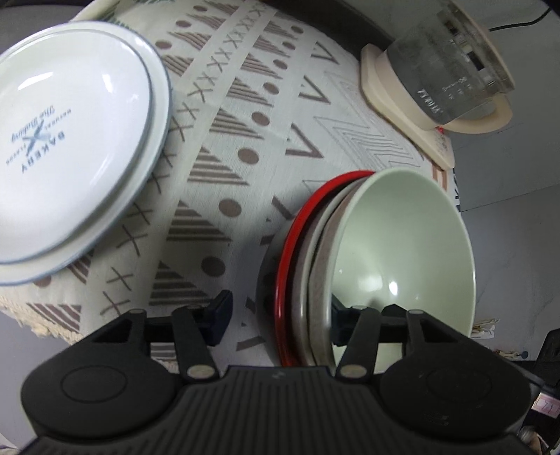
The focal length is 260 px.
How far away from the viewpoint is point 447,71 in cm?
21.6

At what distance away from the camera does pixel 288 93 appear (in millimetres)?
240

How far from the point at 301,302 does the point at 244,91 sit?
7.92 inches

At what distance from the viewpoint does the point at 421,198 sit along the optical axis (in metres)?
0.15

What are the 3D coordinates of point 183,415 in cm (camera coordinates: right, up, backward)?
(-2.0, -3.9, -4.3)

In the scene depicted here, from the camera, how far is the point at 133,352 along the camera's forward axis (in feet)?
0.20

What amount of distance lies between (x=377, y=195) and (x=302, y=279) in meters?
0.09

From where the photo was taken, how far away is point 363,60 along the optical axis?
0.31 m

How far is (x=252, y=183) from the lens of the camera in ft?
0.67

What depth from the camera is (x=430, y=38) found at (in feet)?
0.69

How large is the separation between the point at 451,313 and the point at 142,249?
0.733ft

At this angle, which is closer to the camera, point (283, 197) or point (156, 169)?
point (156, 169)

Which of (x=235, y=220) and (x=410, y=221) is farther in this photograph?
(x=235, y=220)

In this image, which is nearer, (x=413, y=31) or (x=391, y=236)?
(x=391, y=236)

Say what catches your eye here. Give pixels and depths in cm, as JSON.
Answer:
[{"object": "green bowl", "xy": [402, 245], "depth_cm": 18.1}, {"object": "tabletop", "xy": [265, 147], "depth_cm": 21.3}]

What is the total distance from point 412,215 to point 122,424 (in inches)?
7.42

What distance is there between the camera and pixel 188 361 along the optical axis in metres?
0.06

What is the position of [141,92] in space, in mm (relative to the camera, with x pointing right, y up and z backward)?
(-87, 90, -132)
